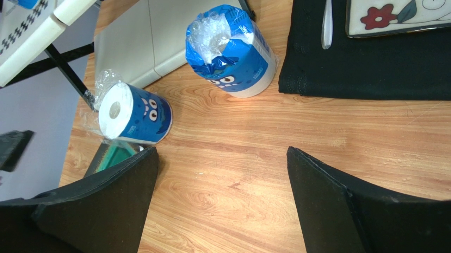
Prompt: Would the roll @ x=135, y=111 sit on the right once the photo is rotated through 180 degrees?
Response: yes

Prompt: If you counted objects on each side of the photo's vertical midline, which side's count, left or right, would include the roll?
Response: left

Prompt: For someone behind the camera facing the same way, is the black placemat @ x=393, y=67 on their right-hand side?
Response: yes

